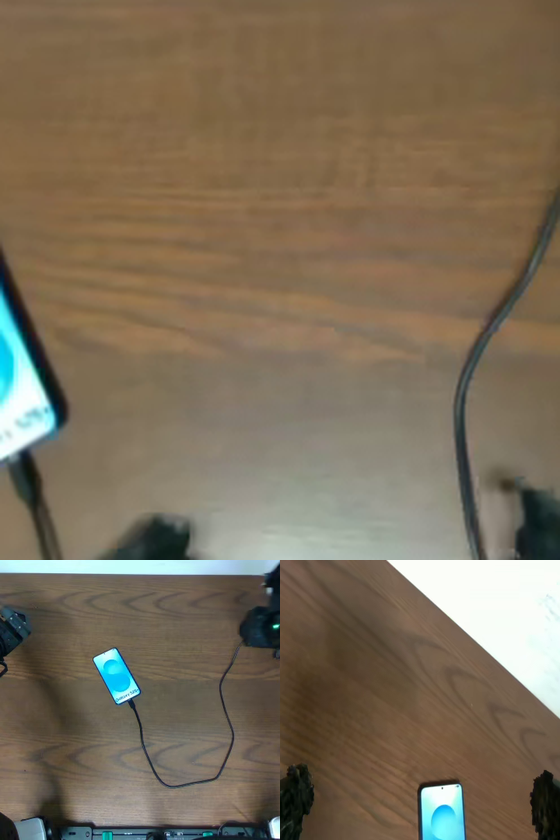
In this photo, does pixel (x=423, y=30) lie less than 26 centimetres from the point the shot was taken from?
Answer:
No.
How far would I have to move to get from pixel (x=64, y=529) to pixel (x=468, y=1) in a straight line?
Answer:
35.9 centimetres.
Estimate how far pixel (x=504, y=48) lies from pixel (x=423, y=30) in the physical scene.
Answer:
4.3 centimetres.
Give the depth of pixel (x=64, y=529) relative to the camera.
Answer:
41.2 centimetres.
